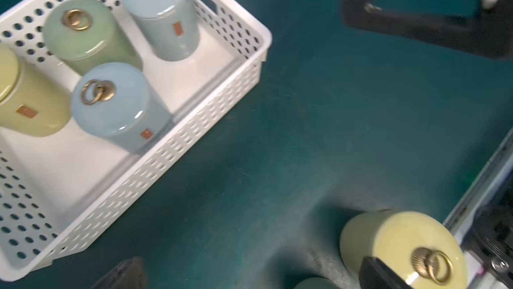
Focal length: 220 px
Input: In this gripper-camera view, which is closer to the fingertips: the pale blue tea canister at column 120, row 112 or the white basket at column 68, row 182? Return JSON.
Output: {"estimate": "pale blue tea canister"}
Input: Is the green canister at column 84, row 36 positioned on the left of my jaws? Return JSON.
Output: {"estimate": true}
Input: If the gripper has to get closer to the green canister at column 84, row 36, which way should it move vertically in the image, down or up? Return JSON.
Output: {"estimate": "up"}
